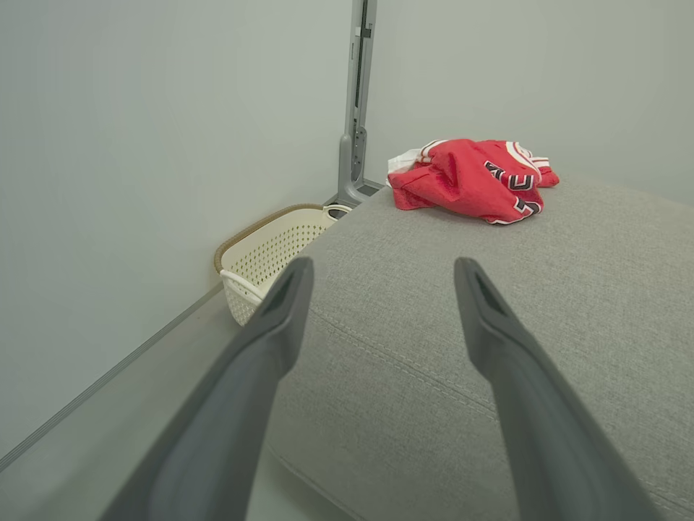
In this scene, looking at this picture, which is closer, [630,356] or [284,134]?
[630,356]

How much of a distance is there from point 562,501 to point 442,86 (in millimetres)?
967

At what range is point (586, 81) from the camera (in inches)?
27.38

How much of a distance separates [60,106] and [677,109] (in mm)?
1004

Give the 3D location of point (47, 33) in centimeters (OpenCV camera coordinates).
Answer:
(-28.8, -21.8, 33.3)

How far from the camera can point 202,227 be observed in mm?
604

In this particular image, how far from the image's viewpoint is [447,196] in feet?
1.20

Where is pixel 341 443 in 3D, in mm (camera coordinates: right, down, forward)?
(-5, 160, 312)

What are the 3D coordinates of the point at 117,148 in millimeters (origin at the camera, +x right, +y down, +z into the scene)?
(-279, -136, 436)

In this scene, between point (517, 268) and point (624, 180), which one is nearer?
point (517, 268)

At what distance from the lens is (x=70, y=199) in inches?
16.10

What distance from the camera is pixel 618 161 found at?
0.73m

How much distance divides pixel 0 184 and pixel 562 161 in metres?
0.97

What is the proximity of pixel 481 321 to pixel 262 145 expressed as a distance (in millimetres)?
660

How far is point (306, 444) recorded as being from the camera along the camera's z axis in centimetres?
34.7

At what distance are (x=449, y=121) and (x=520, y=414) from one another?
3.121 ft

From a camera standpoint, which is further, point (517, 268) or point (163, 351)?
point (163, 351)

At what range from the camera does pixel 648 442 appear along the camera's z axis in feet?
0.69

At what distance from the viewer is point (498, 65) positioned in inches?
30.42

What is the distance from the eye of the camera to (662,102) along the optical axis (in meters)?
0.64

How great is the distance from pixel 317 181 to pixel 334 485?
0.69 meters

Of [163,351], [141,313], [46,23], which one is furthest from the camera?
[163,351]

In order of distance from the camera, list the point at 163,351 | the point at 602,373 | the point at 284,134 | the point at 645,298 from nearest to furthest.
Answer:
the point at 602,373, the point at 645,298, the point at 163,351, the point at 284,134
